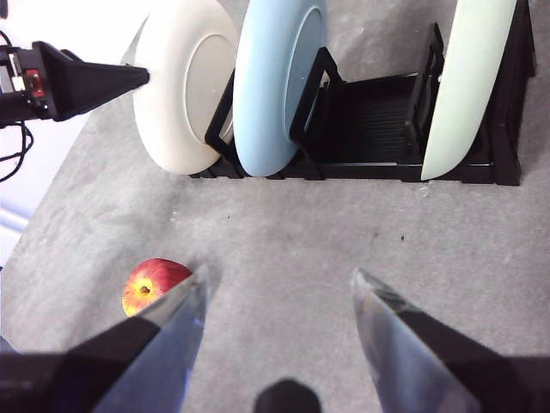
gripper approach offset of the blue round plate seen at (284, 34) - 19.5 cm.
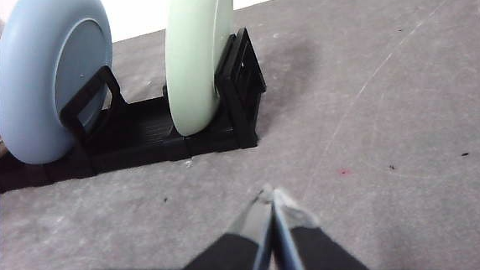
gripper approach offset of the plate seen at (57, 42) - 22.5 cm.
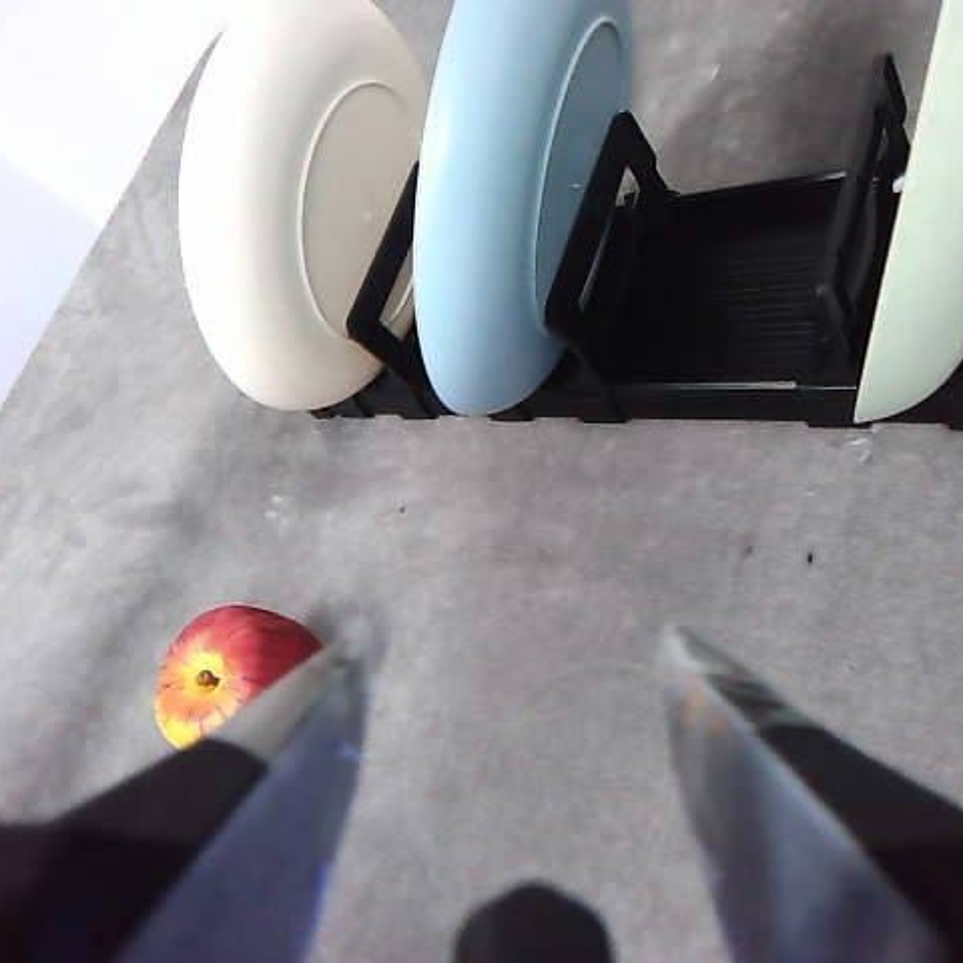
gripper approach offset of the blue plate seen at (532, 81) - 19.4 cm.
